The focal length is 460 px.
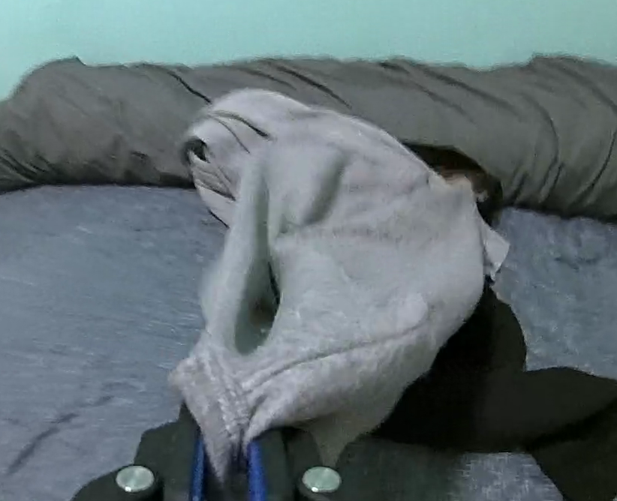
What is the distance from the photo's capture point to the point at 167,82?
0.879 metres

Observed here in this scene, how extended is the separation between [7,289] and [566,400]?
732 mm

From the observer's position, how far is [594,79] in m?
0.709

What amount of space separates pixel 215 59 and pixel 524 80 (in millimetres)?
677

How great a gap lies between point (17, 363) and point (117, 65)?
0.775 metres

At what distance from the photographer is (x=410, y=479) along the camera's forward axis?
1.169ft

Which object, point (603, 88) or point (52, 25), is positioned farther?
point (52, 25)

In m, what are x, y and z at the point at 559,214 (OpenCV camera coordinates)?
(0.430, -0.063, 0.698)

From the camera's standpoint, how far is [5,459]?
348 mm

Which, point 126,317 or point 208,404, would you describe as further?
point 126,317

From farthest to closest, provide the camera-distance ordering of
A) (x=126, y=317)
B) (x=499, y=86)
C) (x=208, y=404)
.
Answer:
(x=499, y=86) → (x=126, y=317) → (x=208, y=404)

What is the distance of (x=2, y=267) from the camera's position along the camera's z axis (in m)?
0.642

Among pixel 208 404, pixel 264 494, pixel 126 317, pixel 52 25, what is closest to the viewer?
pixel 264 494

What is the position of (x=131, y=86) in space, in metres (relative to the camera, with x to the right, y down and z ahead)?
(-0.356, -0.348, 0.866)

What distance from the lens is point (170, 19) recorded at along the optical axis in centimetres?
96.3

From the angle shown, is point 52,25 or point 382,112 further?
point 52,25

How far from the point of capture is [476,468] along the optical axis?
0.360 m

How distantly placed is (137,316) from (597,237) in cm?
70.3

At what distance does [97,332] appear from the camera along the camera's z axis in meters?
0.517

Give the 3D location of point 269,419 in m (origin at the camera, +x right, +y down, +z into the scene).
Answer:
(-0.008, 0.036, 0.094)

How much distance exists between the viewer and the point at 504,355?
42.6 centimetres

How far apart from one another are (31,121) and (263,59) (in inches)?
20.12

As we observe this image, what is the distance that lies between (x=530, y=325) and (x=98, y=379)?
0.503 meters
